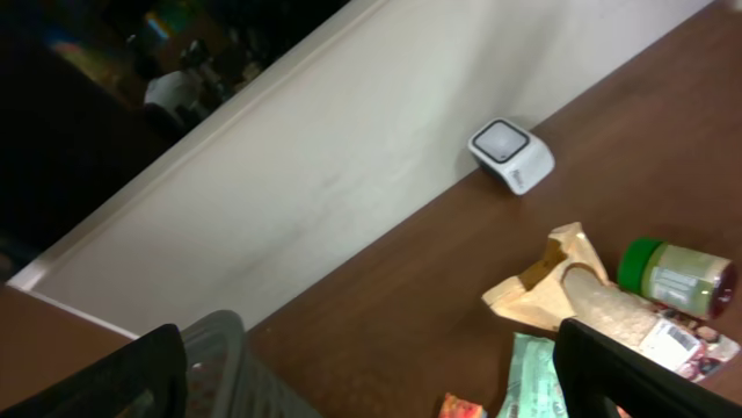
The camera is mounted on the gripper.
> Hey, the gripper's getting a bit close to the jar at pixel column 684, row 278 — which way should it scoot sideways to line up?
right
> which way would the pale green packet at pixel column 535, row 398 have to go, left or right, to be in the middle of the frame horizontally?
left
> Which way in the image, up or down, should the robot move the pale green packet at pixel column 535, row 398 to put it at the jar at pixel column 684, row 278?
up
